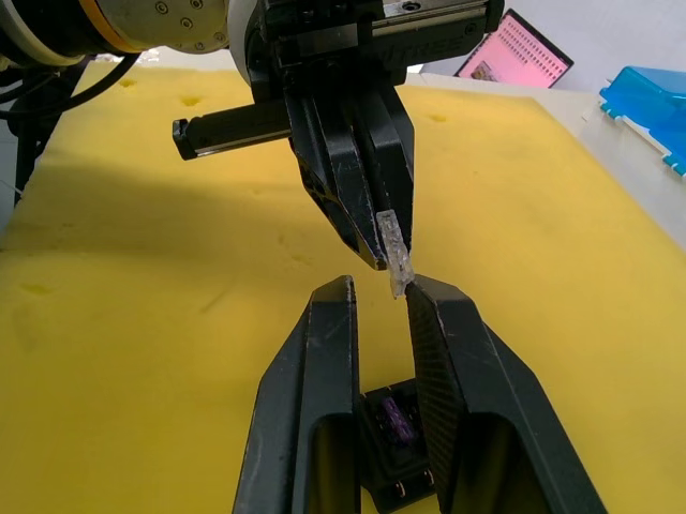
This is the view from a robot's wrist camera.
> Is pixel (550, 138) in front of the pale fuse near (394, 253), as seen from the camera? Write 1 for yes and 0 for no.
0
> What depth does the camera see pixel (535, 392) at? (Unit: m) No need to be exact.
0.06
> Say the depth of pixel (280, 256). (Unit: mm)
266
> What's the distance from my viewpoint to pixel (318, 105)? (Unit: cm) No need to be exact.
13
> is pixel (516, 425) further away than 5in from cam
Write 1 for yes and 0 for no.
0
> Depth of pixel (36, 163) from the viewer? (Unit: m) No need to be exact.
0.28
